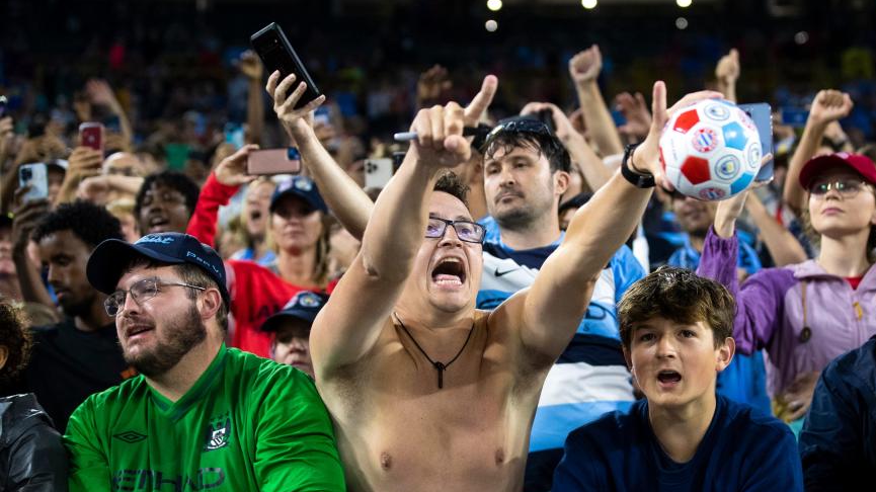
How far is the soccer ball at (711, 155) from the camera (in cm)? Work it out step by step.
Edges: (659, 150), (765, 151)
Actual size ≈ 25.8 cm
Apparent size = √((765 − 659)² + (151 − 150)²) = 106 px
Focal length ≈ 1140 px
Depth = focal length × actual size / apparent size = 1140 × 25.8 / 106 = 277.5 cm
